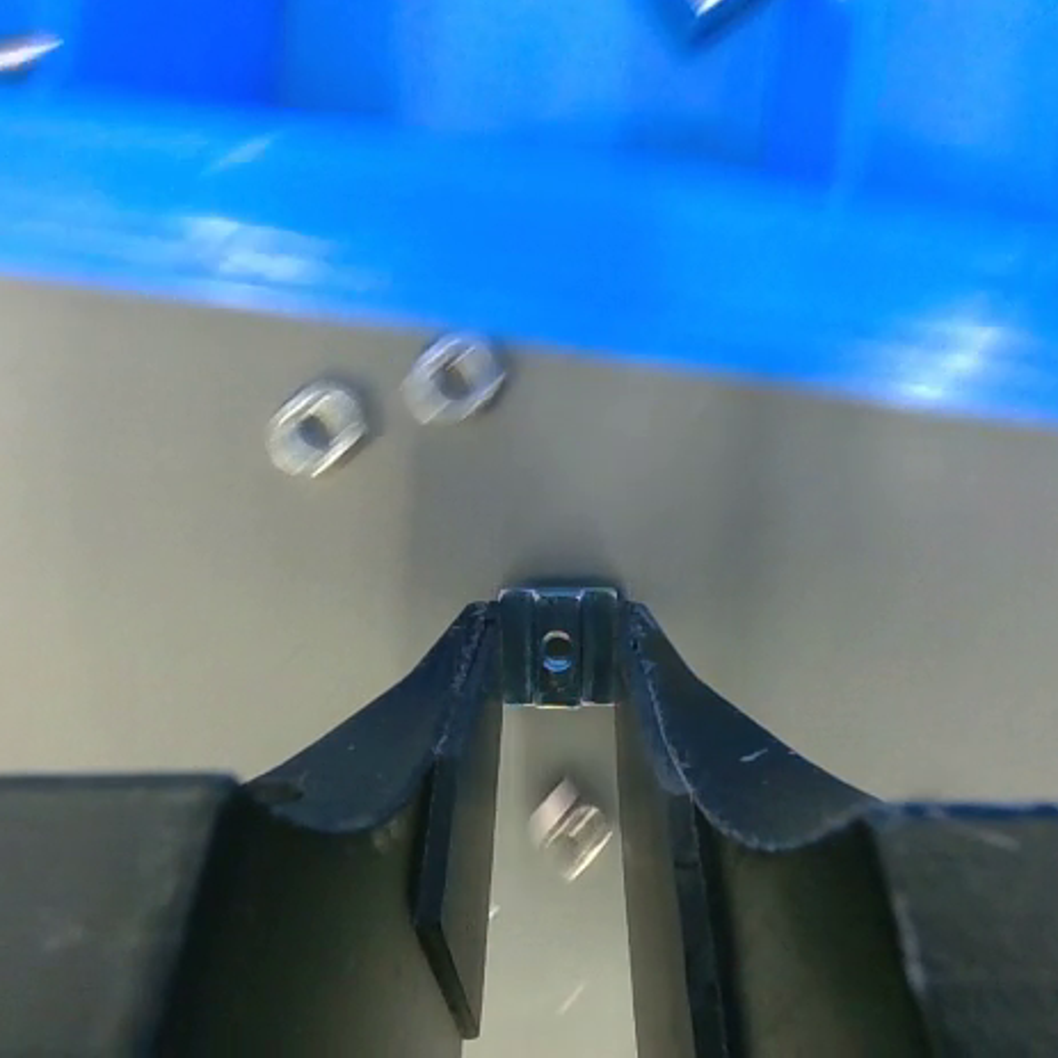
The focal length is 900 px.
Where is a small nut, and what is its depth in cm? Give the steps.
Location: (318, 428)
Edges: (278, 468), (356, 390)
Size in the image = sqrt((356 - 278)**2 + (468 - 390)**2) = 110 px
Real size ~ 2.0 cm
Distance = focal length * real size / size in the image = 900 * 2.0 / 110 = 16.4 cm
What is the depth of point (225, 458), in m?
0.16
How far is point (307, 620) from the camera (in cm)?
15.8
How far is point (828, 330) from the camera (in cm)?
14.0
